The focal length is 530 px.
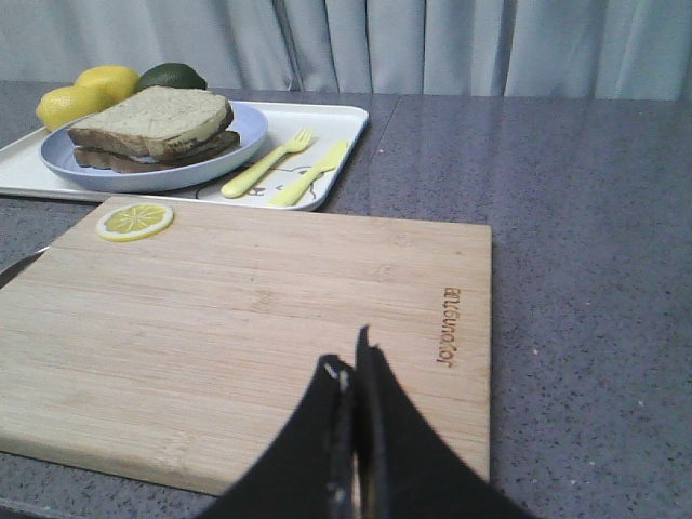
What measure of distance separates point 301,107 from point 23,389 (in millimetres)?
477

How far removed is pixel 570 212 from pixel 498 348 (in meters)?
0.189

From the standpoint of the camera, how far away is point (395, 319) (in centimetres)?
32.1

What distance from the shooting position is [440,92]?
0.727 metres

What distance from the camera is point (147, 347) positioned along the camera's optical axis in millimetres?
311

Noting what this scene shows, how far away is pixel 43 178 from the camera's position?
21.39 inches

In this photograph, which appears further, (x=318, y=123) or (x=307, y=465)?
(x=318, y=123)

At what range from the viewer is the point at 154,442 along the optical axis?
10.07 inches

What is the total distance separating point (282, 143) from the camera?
59.5cm

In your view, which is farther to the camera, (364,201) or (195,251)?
(364,201)

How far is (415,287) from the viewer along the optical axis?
1.135 ft

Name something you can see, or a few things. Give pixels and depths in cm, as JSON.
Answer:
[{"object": "board", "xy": [248, 324], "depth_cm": 32.2}, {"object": "yellow fork", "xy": [268, 161], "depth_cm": 53.8}, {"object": "bread", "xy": [157, 111], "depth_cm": 51.4}]

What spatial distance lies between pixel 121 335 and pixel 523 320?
0.813 feet

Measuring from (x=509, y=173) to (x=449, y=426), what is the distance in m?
0.328

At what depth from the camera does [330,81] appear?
761 mm

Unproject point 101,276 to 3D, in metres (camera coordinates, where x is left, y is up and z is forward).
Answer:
(0.168, -0.020, 0.372)

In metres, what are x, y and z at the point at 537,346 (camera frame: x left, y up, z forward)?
(-0.117, -0.059, 0.320)

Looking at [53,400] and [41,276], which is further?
[41,276]
